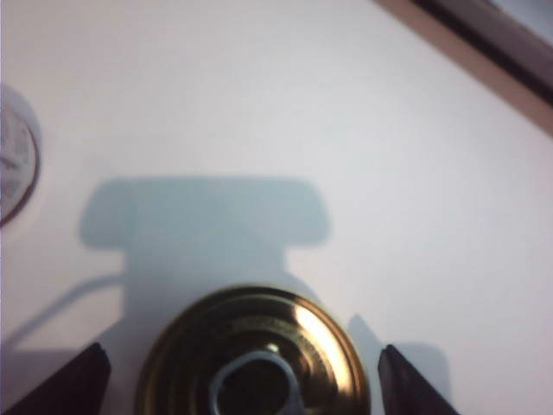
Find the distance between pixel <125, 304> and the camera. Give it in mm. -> 129 mm
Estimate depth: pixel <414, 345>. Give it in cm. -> 13.3 cm
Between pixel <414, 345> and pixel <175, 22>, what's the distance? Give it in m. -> 0.147 m
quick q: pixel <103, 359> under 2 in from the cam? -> no
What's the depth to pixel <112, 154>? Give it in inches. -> 5.5 in
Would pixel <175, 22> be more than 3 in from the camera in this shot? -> yes
